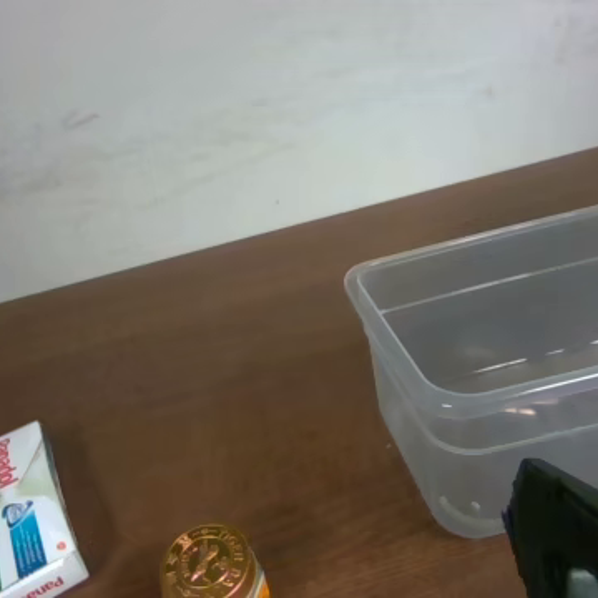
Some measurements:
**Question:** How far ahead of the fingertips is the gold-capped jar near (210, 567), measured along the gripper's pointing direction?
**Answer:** 3 in.

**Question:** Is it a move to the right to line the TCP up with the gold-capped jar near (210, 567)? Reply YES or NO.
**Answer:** NO.

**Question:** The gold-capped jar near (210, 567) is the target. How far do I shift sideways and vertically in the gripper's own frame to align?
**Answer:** 1 in to the left, then 5 in down.

